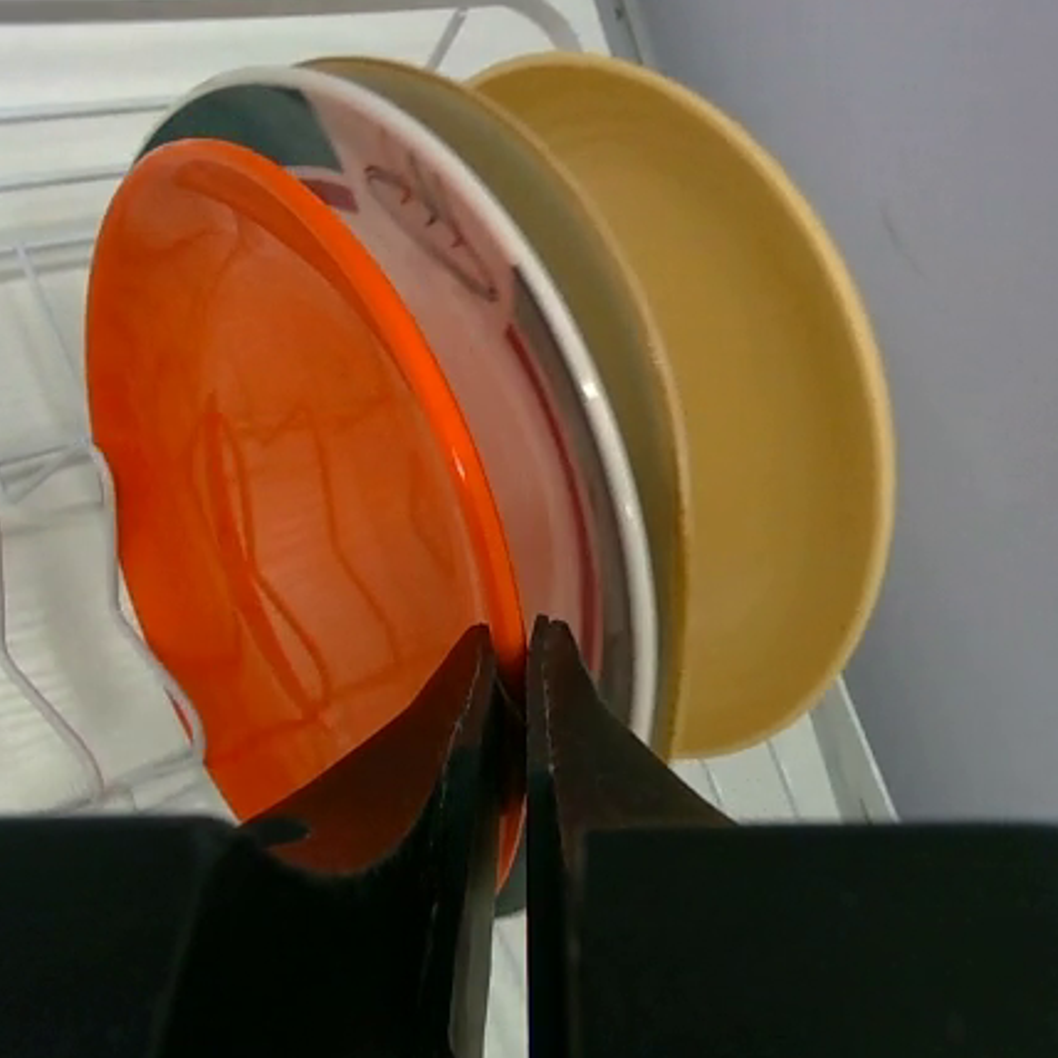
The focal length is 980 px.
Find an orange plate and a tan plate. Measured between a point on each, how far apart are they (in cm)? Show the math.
Orange plate: pixel (305, 505), depth ~ 20.5 cm
Tan plate: pixel (755, 302), depth ~ 22.2 cm
Offset across the image ~ 10.8 cm
Depth offset = 22.2 - 20.5 = 1.7 cm
Distance = sqrt(offset across the image**2 + depth offset**2) = sqrt(10.8**2 + 1.7**2) = 10.9 cm
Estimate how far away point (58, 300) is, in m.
0.315
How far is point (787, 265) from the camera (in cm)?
21.2
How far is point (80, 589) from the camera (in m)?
0.300
